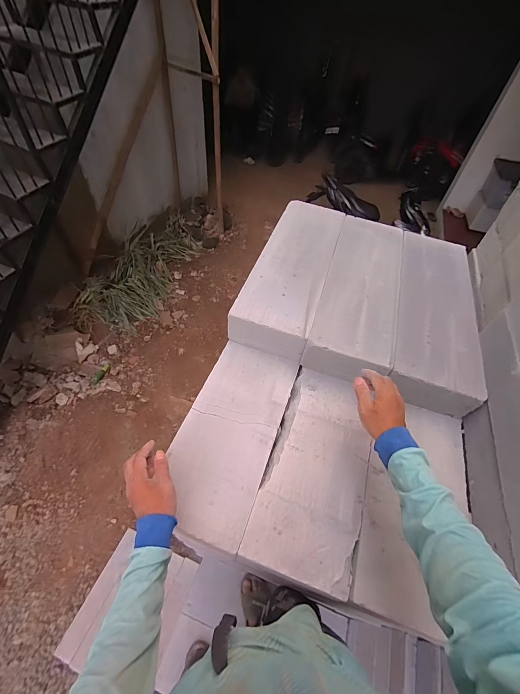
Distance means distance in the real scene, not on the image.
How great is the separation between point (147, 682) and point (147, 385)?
2.565 m

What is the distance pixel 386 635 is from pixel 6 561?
7.567 ft

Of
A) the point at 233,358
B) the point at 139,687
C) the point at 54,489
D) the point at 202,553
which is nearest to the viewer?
the point at 139,687

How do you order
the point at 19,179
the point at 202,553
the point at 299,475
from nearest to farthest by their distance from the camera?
the point at 299,475 < the point at 202,553 < the point at 19,179

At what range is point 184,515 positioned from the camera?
55.2 cm

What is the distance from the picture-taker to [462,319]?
77.7cm

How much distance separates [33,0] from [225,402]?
7.498 ft

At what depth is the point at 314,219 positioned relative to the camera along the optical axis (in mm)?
985

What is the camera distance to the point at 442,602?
0.339 meters

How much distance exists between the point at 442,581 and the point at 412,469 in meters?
0.125

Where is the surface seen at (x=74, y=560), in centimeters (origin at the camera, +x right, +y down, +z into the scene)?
(-118.4, 136.1, 192.5)

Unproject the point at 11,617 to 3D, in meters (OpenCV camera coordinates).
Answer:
(-1.414, 1.542, 1.722)

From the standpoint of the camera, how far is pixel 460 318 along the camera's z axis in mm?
778

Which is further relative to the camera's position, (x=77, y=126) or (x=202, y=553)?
(x=77, y=126)

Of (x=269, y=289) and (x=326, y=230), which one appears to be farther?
(x=326, y=230)

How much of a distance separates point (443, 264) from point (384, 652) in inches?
43.96

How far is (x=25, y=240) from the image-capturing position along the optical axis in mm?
1899

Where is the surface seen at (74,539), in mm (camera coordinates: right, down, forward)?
(-1230, 1274, 2000)

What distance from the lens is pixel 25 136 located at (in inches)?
66.42

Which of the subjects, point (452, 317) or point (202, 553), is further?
point (202, 553)

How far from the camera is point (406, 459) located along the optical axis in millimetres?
437

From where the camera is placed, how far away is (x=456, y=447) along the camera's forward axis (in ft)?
2.222

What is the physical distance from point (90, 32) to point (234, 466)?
2.576 m
